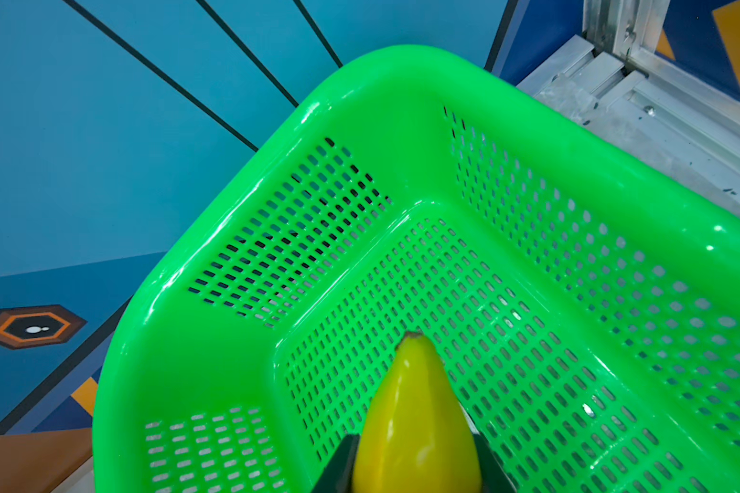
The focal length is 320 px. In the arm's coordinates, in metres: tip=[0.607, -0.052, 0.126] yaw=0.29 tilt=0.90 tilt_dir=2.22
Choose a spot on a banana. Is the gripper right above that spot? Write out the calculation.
Banana: at (412, 385)
Where the gripper would land: (415, 451)
Error right in the image ≈ 0.007 m
Error up in the image ≈ 0.017 m
Image right, in the arm's axes = (cos(yaw), sin(yaw)) = (cos(0.29), sin(0.29)) = (0.958, 0.286)
Image up, in the arm's axes = (-sin(yaw), cos(yaw)) = (-0.286, 0.958)
Move = error right × image right + error up × image up = 0.007 × (0.958, 0.286) + 0.017 × (-0.286, 0.958) = (0.002, 0.018) m
Target = tip + move = (0.607, -0.052) + (0.002, 0.018) = (0.609, -0.034) m
Distance to move = √(0.002² + 0.018²) = 0.018 m
Lined up (within 0.02 m)? 0.018 < 0.02, so yes
